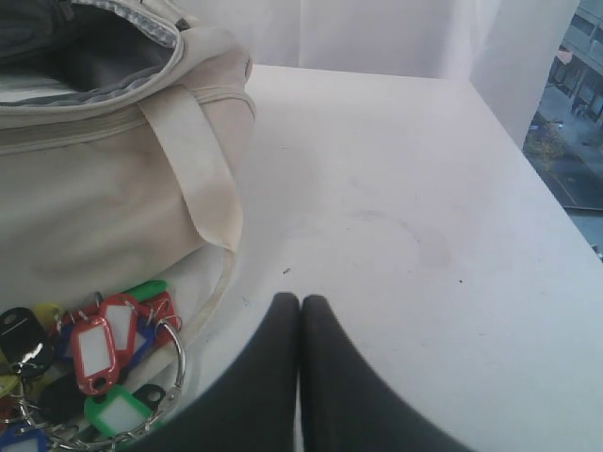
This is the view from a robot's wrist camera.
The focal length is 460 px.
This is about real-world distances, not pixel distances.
Pixel (207, 201) and pixel (541, 293) sit about 25.2 cm from each other.
The 3D distance between pixel (38, 347) and the webbing strap near (203, 169) comes to 13.9 cm.
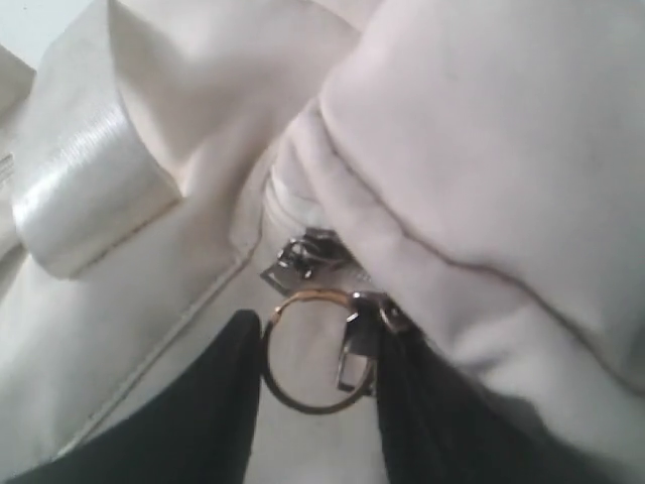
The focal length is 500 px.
Pixel (50, 252) and pixel (432, 444) sit about 10.4 cm from each other.
The 3D distance between pixel (191, 450) and pixel (135, 152) comes to 7.5 cm.
